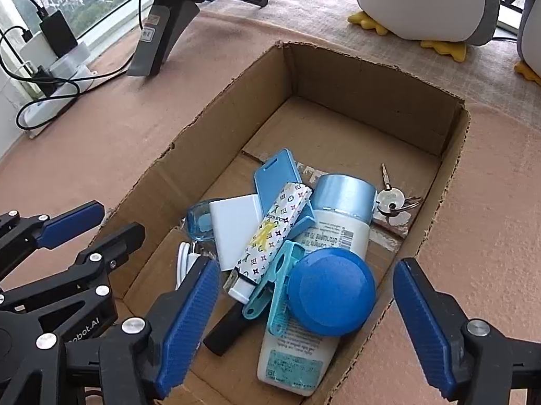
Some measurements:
The real-world width of the blue lid at (330, 288) is close to 4.8cm.
In this photo, of the cardboard box and the teal clip at (272, 285), the more distant one is the cardboard box.
Taking depth into account, the teal clip at (272, 285) and the cardboard box at (345, 114) are 16.6cm apart.
The blue lid at (330, 288) appears at a camera distance of 16.8cm.
